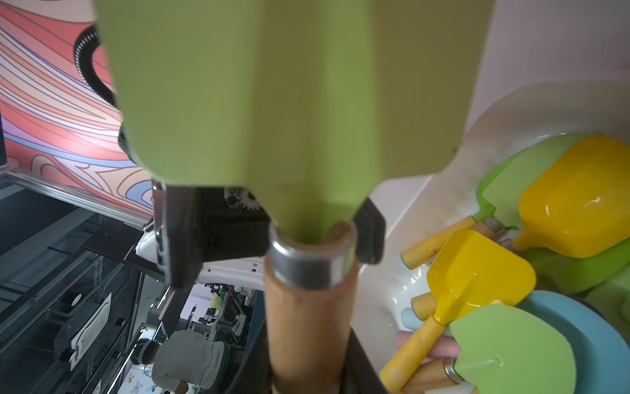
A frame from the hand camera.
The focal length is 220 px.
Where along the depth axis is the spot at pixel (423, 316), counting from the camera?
Roughly 25.4 centimeters
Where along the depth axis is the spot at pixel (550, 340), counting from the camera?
Roughly 15.7 centimeters
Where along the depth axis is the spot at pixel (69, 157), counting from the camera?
Roughly 61.8 centimeters
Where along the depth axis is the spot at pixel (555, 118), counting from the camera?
Roughly 21.6 centimeters
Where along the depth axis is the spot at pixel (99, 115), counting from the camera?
Roughly 57.5 centimeters
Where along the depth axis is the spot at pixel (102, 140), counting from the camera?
Roughly 60.2 centimeters
